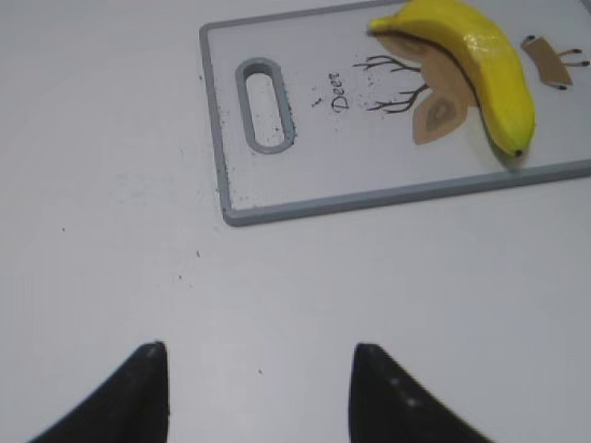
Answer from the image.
**Question:** Give the along-axis distance from the fingertip plane to the banana seen at [472, 58].
**Answer:** 0.346 m or so.

**Question:** Tell me the sideways distance I'd have to cover to line up with the board seen at [354, 182].
**Answer:** Roughly 0.077 m to the right.

**Question:** What side-to-side motion aligns the claw with the banana seen at [472, 58]?
**Answer:** Around 0.172 m to the right.

**Question:** What's the approach distance from the fingertips to the board seen at [354, 182]?
**Answer:** 0.294 m from the fingertips.

